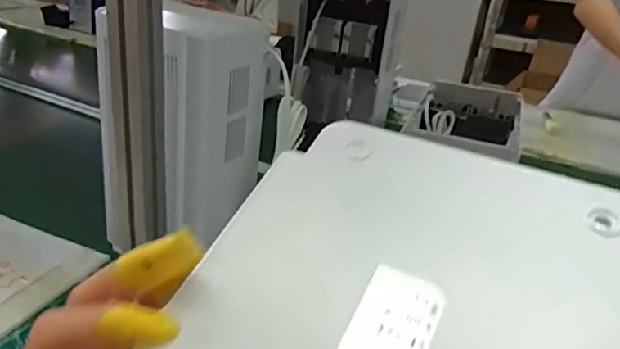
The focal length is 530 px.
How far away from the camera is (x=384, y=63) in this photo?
3.682ft

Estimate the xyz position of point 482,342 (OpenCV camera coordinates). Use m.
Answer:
(0.053, 0.052, 0.174)

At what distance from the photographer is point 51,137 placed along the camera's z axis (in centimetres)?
132.1

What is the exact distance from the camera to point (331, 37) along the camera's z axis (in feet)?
3.735

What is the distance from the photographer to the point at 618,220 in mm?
206

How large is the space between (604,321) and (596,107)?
1595mm

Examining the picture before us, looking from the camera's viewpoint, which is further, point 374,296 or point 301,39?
point 301,39

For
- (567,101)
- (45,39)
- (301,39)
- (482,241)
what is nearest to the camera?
(482,241)

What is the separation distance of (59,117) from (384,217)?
1.354 m

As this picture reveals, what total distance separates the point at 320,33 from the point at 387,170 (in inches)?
37.76

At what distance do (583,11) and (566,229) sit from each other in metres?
1.400

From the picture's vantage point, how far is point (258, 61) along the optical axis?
671mm

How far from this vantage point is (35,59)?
77.99 inches

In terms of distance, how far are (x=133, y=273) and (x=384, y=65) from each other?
1.006m

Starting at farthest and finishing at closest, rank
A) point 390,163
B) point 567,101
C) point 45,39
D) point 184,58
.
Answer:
1. point 45,39
2. point 567,101
3. point 184,58
4. point 390,163

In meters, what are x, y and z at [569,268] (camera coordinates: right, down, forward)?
(0.088, 0.032, 0.196)

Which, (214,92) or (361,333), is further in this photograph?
(214,92)

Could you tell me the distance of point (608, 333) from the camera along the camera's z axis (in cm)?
17.8

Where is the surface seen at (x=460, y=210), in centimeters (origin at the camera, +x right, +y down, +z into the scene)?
(5.5, 1.4, 20.9)

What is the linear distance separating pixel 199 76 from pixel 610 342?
535mm

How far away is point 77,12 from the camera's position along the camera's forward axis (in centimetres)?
198.3

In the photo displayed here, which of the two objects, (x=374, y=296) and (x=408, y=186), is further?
(x=408, y=186)

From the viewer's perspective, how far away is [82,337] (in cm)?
15.8
